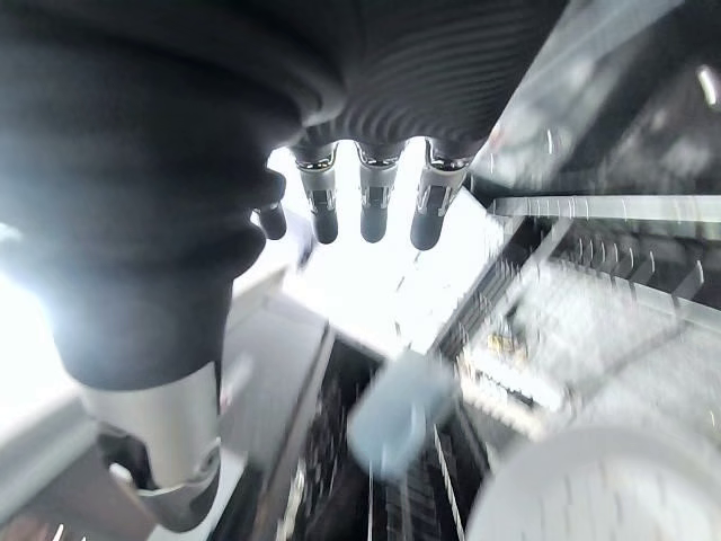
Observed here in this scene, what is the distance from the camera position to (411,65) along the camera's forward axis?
0.211 feet

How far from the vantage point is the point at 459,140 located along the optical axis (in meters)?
0.090

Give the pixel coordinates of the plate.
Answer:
(586, 491)

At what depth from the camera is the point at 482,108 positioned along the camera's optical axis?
0.076 metres

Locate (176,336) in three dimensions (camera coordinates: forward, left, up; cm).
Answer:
(6.5, 3.0, -0.9)

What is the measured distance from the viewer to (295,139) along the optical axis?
0.071 m

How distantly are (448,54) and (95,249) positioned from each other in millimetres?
65

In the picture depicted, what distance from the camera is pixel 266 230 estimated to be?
0.173 meters

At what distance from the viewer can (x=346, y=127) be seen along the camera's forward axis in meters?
0.084

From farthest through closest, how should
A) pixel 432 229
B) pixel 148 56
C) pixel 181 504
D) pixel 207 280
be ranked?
pixel 432 229, pixel 181 504, pixel 207 280, pixel 148 56

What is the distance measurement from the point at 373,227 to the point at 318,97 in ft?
0.368

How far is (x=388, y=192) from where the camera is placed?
0.515 ft

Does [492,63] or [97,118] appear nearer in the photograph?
[97,118]

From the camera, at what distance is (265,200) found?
66 mm

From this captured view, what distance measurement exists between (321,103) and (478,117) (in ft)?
0.119

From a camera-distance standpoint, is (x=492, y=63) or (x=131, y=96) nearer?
(x=131, y=96)

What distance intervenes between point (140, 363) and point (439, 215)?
0.125 meters

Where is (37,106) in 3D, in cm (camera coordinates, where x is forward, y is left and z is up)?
(4.2, 3.6, 2.2)
